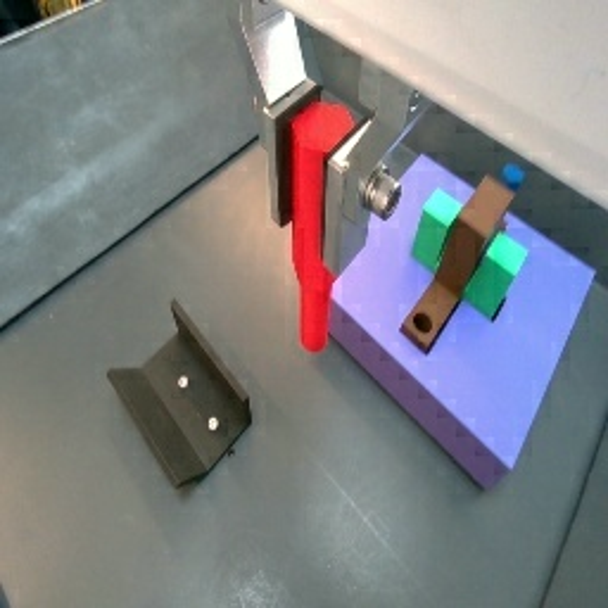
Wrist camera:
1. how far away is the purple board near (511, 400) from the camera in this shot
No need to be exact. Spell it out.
Thirty-five centimetres.
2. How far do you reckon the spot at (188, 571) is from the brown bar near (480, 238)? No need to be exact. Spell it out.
Thirty-four centimetres.
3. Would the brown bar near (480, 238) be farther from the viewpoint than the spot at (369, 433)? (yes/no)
No.
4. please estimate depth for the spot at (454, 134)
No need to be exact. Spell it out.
Fifty-four centimetres.
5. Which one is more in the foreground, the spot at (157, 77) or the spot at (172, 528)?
The spot at (172, 528).
